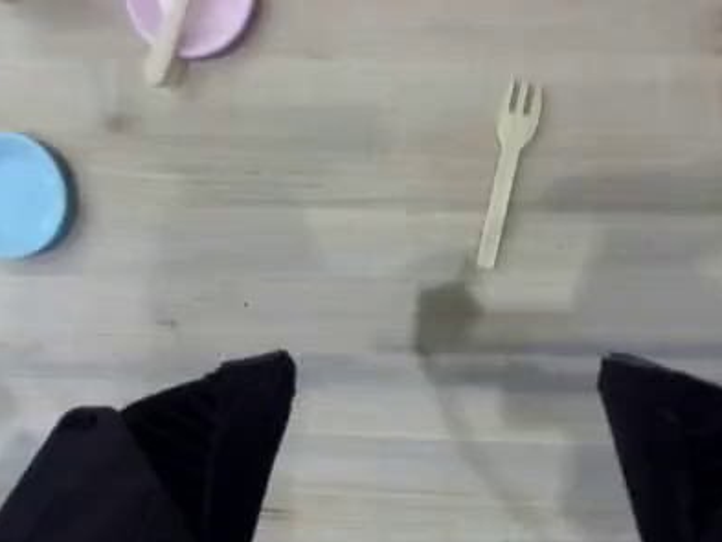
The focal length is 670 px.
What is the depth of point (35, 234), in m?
0.43
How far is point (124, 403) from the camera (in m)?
0.45
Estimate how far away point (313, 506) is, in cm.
44.3
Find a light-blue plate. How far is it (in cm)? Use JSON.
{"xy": [4, 180], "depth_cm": 42.8}
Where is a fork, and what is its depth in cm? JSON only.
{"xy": [518, 116], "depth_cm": 39.6}
